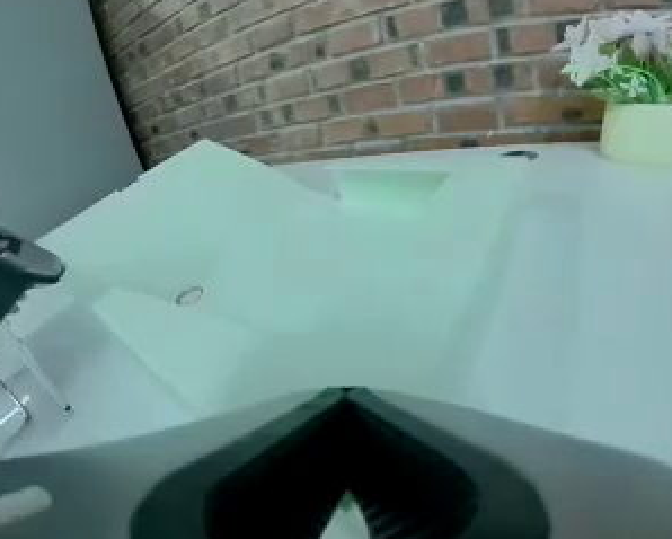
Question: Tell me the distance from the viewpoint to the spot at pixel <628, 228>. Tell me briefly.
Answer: Around 250 mm.

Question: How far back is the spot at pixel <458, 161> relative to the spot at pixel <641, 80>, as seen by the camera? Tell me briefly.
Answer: Just about 231 mm.

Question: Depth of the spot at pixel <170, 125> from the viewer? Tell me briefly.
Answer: Around 903 mm.

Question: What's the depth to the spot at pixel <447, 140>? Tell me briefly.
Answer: Somewhere near 578 mm.

